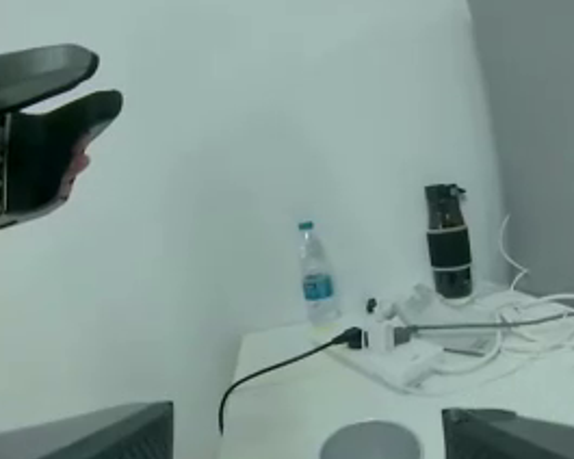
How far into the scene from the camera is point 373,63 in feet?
2.29

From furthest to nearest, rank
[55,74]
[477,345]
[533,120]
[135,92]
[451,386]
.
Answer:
1. [135,92]
2. [533,120]
3. [477,345]
4. [451,386]
5. [55,74]

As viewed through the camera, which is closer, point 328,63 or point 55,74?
point 55,74

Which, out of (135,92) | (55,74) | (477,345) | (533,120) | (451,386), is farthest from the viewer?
(135,92)

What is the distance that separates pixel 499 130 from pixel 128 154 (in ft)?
2.64

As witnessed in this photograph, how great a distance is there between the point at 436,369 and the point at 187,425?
63.1cm

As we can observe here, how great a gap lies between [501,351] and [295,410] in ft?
1.04

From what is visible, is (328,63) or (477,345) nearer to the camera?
(477,345)

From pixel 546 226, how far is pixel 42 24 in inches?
49.75

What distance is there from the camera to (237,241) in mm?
712

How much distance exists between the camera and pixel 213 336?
2.355 ft

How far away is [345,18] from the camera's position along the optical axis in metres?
0.69

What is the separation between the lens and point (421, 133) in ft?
2.33

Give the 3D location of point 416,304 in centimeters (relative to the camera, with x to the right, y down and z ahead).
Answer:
(23.3, 13.3, 55.0)

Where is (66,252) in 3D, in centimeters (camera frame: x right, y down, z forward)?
(-52.4, 4.8, 69.6)

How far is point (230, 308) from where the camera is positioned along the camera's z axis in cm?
71.8

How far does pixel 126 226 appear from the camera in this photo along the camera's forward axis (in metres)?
0.70

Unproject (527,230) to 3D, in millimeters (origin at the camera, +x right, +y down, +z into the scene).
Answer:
(497, -3, 580)

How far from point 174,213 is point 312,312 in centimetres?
37.5

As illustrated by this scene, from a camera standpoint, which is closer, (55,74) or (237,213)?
(55,74)

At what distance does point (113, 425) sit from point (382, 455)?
0.24 meters

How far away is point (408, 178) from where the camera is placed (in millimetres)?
713

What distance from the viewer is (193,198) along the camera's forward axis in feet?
2.31
